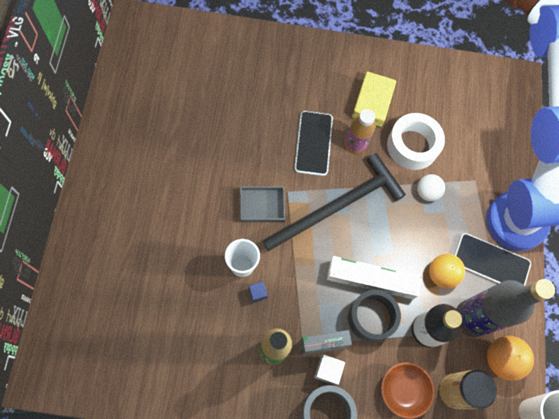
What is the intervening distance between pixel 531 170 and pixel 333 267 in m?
0.516

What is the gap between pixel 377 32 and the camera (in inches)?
86.51

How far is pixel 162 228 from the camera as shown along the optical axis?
3.993 ft

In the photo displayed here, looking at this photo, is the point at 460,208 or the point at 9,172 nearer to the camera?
the point at 9,172

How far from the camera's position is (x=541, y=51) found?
116.8cm

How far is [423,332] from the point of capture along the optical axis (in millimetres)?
1109

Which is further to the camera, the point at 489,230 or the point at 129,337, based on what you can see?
the point at 489,230

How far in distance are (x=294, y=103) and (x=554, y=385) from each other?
1.227 m

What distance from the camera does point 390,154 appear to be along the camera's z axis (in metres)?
1.301

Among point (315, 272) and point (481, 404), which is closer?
point (481, 404)

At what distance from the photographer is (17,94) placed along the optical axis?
965 millimetres

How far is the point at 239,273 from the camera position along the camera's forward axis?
1131 millimetres

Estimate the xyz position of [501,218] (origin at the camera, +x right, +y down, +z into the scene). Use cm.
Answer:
(46.2, 2.0, 123.3)

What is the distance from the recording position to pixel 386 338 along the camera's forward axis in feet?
3.723

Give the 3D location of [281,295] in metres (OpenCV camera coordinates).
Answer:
(0.005, 0.172, 1.187)

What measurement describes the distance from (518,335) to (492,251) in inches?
6.90

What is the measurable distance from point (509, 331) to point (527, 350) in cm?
8.5
